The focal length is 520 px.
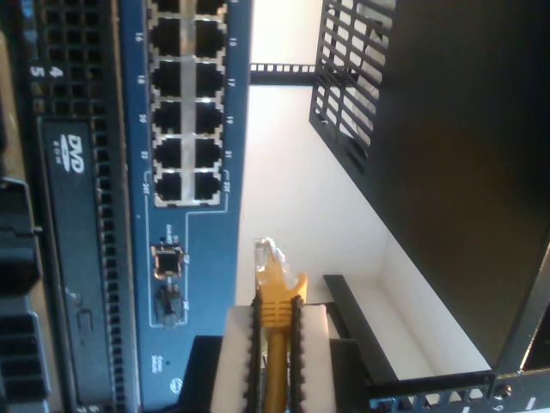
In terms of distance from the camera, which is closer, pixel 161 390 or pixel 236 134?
pixel 236 134

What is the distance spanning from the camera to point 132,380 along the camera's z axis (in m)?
0.243

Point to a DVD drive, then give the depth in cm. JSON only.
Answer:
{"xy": [74, 147], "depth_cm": 17.9}

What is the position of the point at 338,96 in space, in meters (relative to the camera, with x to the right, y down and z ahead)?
(0.067, -0.126, 0.614)

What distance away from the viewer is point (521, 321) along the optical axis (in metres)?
0.286

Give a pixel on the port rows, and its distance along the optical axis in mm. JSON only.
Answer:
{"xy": [185, 129], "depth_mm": 198}

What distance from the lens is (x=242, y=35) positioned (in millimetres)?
185

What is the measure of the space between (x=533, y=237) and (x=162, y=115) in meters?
0.196

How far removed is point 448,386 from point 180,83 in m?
0.238

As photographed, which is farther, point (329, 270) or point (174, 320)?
point (329, 270)

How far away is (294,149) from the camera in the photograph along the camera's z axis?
110.09 inches

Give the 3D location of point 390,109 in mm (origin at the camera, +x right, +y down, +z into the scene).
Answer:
(91, -79, 438)

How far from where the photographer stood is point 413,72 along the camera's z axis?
0.396 metres

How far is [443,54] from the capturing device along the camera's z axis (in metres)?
0.355

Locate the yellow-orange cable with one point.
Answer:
(276, 301)

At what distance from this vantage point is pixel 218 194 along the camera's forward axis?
0.704ft

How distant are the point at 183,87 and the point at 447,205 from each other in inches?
8.75

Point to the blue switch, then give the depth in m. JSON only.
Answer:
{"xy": [206, 258], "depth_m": 0.229}

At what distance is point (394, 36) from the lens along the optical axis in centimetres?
42.7

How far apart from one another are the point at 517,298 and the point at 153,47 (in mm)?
227

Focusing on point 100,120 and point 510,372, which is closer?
point 100,120
